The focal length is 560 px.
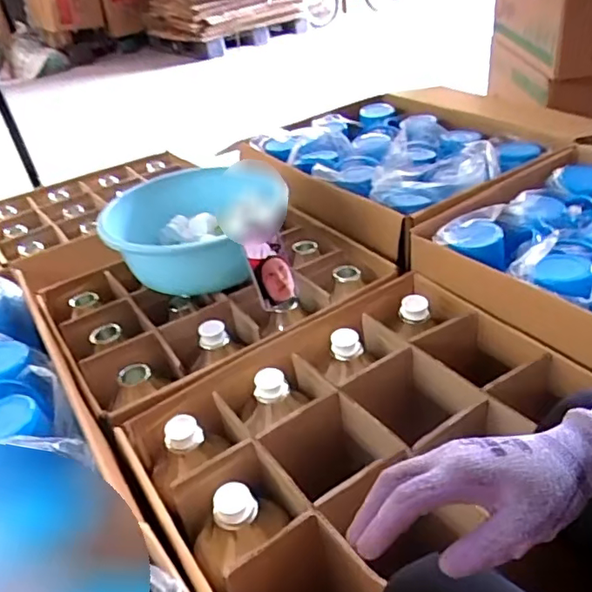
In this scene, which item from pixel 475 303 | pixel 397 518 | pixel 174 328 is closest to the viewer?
pixel 397 518

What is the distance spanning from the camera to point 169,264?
1.02 metres

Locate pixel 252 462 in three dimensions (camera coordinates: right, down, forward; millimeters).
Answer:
(-59, 227, 766)

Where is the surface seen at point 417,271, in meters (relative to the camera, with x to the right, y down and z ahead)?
(0.221, -0.045, 1.023)

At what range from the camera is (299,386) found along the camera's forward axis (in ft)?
3.00

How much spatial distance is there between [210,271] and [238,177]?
296 mm

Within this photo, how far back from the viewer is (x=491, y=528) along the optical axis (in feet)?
1.16

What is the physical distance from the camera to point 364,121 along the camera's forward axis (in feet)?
5.28

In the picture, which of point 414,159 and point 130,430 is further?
point 414,159

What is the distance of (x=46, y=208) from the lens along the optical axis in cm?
169.4

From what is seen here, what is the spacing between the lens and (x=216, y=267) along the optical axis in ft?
3.40

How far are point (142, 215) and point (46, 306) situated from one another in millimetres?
271

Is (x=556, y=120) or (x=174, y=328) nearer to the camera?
(x=174, y=328)

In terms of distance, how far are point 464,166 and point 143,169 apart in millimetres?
1091

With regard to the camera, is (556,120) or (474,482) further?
(556,120)

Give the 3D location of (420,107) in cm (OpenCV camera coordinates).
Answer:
(37.3, -56.6, 169.6)

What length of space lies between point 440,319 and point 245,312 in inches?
13.98

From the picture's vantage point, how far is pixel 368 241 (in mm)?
1209

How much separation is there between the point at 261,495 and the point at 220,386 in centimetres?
20.0

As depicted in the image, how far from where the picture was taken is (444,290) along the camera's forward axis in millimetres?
978

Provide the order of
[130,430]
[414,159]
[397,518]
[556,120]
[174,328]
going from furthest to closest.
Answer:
[556,120] > [414,159] > [174,328] > [130,430] > [397,518]

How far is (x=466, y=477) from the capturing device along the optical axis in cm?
36.1

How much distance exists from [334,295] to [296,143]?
587 mm
